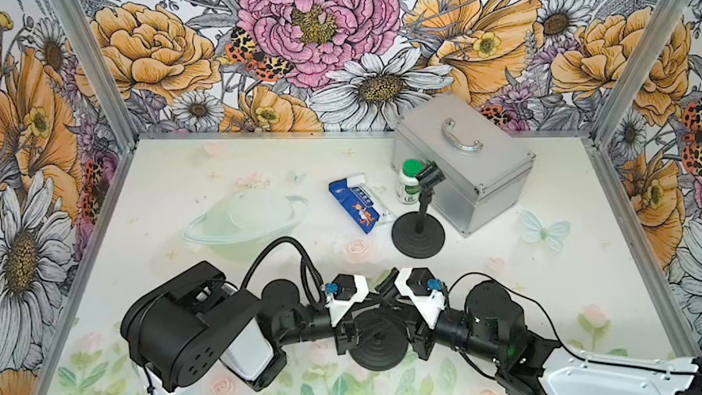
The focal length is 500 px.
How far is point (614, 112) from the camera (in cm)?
120.4
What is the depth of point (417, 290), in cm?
69.2
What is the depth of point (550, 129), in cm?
128.2
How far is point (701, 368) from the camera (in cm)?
48.6
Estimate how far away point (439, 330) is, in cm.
72.3
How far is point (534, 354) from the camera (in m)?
0.656
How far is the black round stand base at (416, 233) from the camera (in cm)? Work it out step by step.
Endpoints: (390, 233), (443, 233)
True size ≈ 11.2 cm
Size in pixels = 443 - 390 = 53 px
Distance = focal length × true size / size in pixels = 500 × 11.2 / 53 = 105.7 cm
